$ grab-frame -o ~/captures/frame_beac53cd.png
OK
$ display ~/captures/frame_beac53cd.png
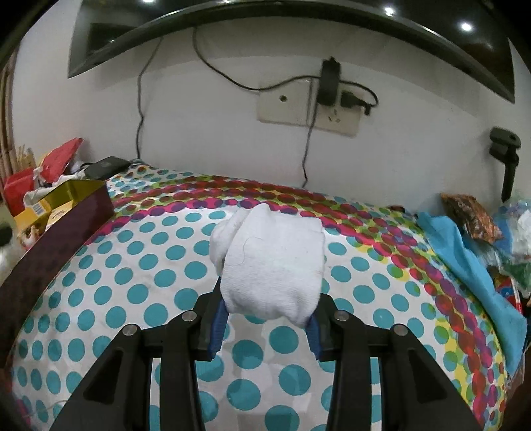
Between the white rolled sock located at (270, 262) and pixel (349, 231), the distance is 8.5 inches.
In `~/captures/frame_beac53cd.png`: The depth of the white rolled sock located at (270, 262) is 3.7 inches.
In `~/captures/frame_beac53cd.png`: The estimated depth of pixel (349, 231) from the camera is 10.8 inches.
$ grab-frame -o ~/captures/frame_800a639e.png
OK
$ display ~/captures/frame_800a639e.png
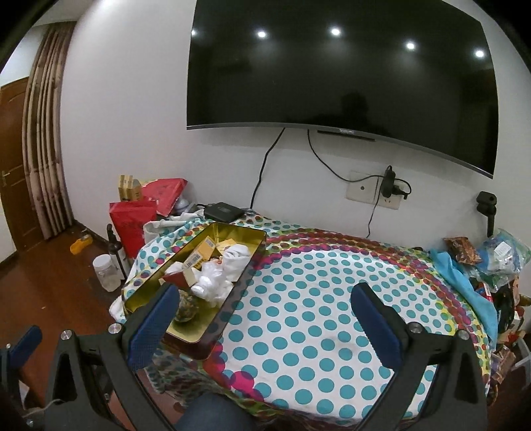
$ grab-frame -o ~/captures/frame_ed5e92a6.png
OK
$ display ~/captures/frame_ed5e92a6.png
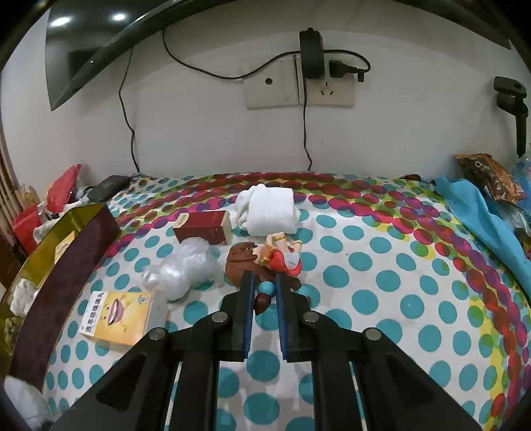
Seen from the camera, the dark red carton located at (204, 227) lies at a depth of 8.2 inches.
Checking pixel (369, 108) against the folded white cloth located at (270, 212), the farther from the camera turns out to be pixel (369, 108).
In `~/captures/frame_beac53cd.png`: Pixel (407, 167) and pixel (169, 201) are 16.5 inches apart.
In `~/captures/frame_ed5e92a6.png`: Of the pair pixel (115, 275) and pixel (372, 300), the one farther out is pixel (115, 275).
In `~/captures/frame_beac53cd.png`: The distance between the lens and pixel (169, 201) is 12.1 inches.
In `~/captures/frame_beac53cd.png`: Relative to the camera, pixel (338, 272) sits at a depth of 8.2 inches.
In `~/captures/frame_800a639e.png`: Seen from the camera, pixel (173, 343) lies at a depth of 9.6 inches.
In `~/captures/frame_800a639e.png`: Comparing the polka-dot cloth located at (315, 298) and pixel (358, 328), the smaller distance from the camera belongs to pixel (358, 328).
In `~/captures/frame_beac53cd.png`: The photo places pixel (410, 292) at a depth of 7.2 inches.
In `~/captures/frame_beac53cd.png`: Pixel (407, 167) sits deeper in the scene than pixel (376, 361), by 6.8 inches.
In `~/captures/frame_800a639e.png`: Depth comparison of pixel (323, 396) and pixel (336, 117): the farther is pixel (336, 117).
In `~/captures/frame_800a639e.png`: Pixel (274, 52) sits 15.1 inches from the camera.
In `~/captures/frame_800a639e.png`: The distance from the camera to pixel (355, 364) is 9.5 inches.
